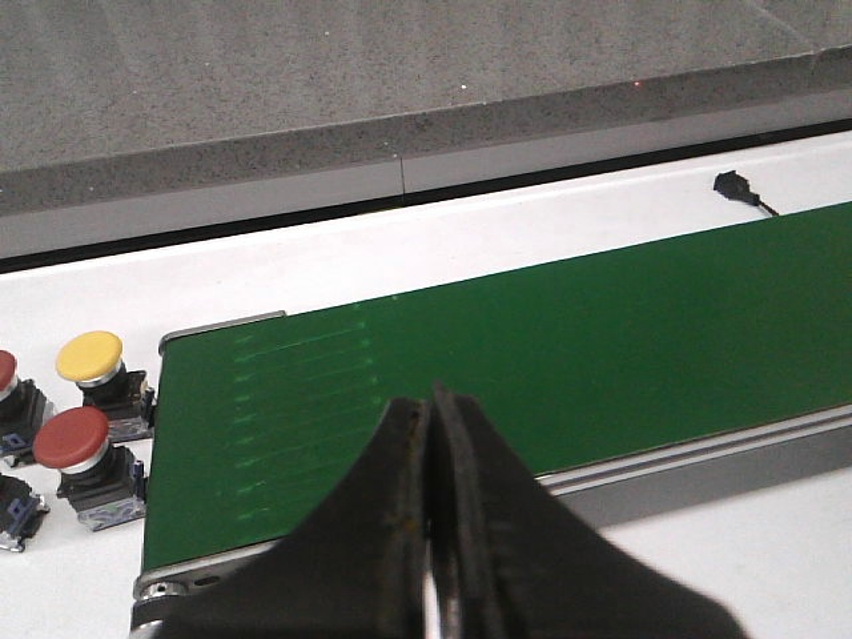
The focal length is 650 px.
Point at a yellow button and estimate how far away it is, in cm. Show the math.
Location: (89, 356)
Opposite edges: (57, 356), (120, 356)
Size in pixels = 120 - 57 = 63 px
Physical size ≈ 3.8 cm
Distance from the camera = focal length × physical size / size in pixels = 650 × 3.8 / 63 = 39.2 cm
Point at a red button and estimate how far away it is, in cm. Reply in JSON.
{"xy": [69, 439], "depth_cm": 35.1}
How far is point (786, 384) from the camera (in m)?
0.35
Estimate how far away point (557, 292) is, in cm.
41.6
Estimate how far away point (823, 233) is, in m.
0.44
